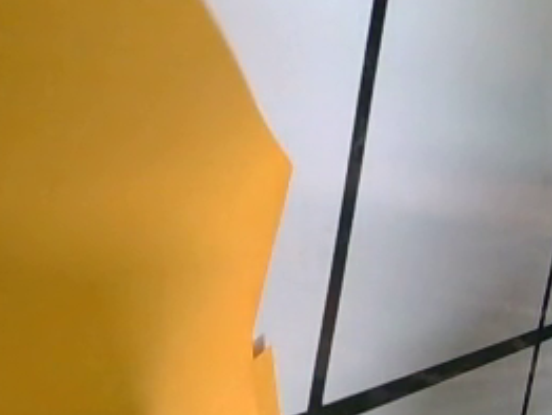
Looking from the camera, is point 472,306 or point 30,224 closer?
point 30,224

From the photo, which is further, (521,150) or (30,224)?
(521,150)

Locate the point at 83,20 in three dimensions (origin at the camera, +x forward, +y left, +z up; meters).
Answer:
(0.070, 0.016, 0.016)

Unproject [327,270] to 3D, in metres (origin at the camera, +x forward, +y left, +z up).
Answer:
(0.121, -0.007, -0.009)

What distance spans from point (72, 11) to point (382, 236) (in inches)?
2.96

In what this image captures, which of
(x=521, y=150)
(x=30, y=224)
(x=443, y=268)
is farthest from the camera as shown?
(x=521, y=150)

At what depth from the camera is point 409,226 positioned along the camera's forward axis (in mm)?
140

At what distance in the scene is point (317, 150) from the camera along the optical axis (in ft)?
0.370

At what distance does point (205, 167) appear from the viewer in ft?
0.286

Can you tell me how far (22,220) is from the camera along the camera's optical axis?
69 mm

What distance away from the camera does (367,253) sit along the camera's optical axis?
0.130 m

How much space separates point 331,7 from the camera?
10.9 centimetres

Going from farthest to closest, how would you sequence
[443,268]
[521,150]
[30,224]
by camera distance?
1. [521,150]
2. [443,268]
3. [30,224]

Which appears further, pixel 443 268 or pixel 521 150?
pixel 521 150

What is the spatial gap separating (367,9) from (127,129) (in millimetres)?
51

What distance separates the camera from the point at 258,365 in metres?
0.109

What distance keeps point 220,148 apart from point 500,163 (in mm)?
91

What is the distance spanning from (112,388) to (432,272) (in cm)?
8.1

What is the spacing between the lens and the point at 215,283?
93mm

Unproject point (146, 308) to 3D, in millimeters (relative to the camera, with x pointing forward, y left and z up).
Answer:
(84, 13, -10)

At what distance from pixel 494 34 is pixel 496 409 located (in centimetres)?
8.6

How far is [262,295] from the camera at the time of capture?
10.8cm
